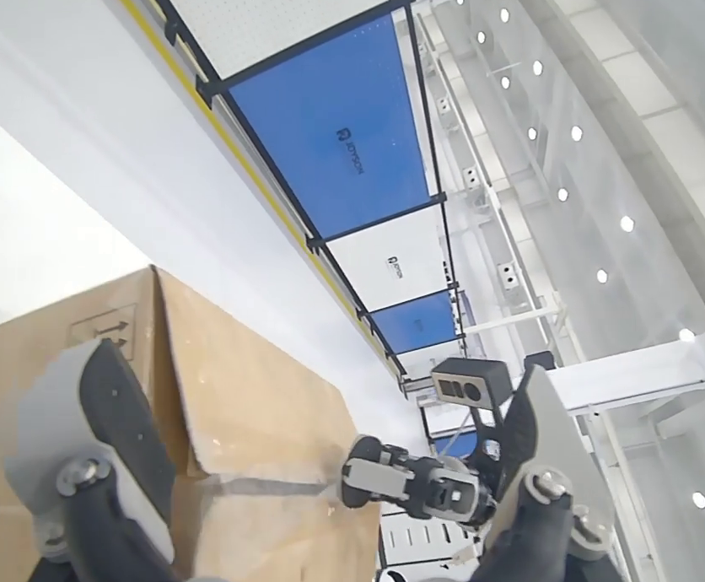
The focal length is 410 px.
Operator: Is the spot at (353, 51) less than 1.3 meters from the camera? Write 1 for yes and 0 for no.
Robot: 0
Operator: The spot at (359, 383) vs the spot at (459, 474): is the first one nearer the camera? Write 1 for yes and 0 for no.
Robot: 0
Operator: What's the z-distance of the spot at (289, 231) from the camera?
Robot: I'd say 3.06 meters.
Operator: Give the range difference of the spot at (566, 232) relative to the spot at (142, 424).
Robot: Something like 7.70 meters.
Operator: What's the camera's distance to the spot at (584, 67)?
Robot: Approximately 7.20 meters.
